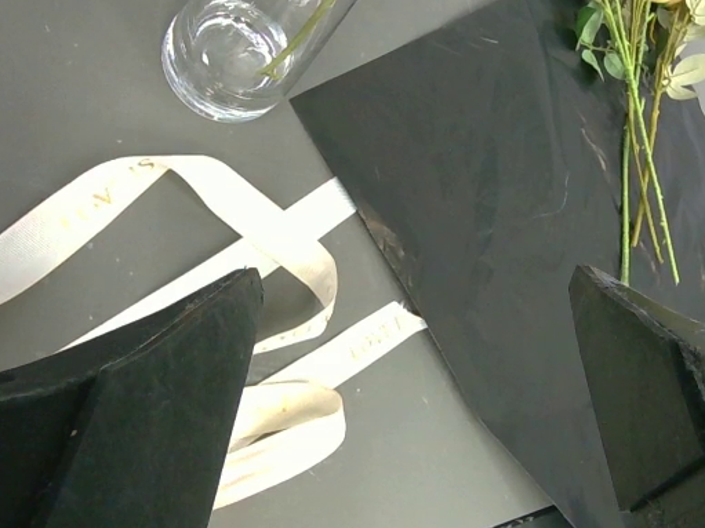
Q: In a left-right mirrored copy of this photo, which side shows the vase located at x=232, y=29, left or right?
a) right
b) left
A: a
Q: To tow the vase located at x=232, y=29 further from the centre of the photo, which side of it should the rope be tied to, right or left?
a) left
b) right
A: a
